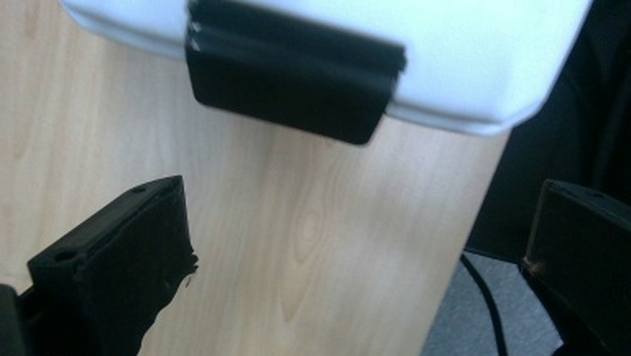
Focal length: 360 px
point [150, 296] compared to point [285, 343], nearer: point [150, 296]
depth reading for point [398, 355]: 0.31 metres
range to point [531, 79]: 0.12 metres
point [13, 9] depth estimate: 0.25 metres
